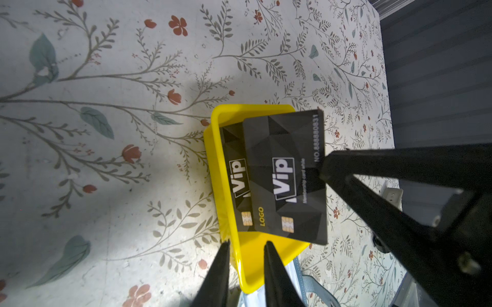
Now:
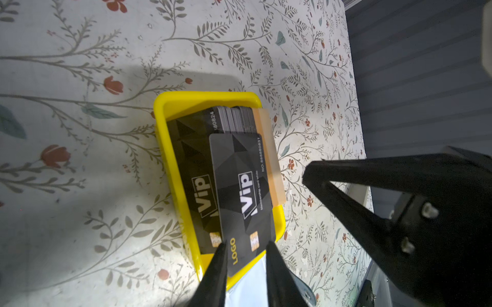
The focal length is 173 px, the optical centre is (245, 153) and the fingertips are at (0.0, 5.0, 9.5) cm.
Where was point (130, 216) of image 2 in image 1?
[180, 209]
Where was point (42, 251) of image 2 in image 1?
[118, 230]
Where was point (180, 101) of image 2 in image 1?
[230, 112]
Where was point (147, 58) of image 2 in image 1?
[200, 73]
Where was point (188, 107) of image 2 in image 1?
[234, 118]
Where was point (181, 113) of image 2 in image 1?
[228, 122]
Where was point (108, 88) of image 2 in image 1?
[170, 99]
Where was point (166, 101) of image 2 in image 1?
[221, 111]
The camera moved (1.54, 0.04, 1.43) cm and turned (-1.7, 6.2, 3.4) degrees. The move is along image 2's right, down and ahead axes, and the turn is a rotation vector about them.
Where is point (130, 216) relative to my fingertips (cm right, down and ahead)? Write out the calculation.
In image 1: (180, 209)
Lens distortion: small
Without the rotation = (180, 209) rotated by (1.7, -6.2, -3.4) degrees = (162, 210)
Parallax in x = 162 - 130 = 32 px
Pixels from centre = 162 - 245 = -83 px
Depth = (focal length * move right - pixels from centre * move ahead) / parallax = (173 * 1.54 - (-83) * 1.43) / 32 = (266.42 - (-118.69)) / 32 = 385.11 / 32 = 12.0 cm
Right of the camera ~ -8.0 cm
Down from the camera ~ 4.1 cm
From the fingertips = (right, down, depth) - fingertips = (-8.0, 4.1, 12.0) - (0.0, 5.0, 9.5) = (-8.0, -0.9, 2.5) cm
Is that point where the fingertips would close? no
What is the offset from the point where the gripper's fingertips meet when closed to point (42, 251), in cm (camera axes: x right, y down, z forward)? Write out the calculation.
In image 1: (118, 230)
Lens distortion: small
Without the rotation = (118, 230) rotated by (1.7, -6.2, -3.4) degrees = (94, 239)
Parallax in x = 94 - 42 = 52 px
Pixels from centre = 94 - 245 = -151 px
Depth = (focal length * move right - pixels from centre * move ahead) / parallax = (173 * 1.54 - (-151) * 1.43) / 52 = (266.42 - (-215.93)) / 52 = 482.35 / 52 = 9.3 cm
Right of the camera ~ -10.9 cm
Down from the camera ~ 5.0 cm
From the fingertips = (right, down, depth) - fingertips = (-10.9, 5.0, 9.3) - (0.0, 5.0, 9.5) = (-10.9, 0.0, -0.2) cm
Is that point where the fingertips would close? no
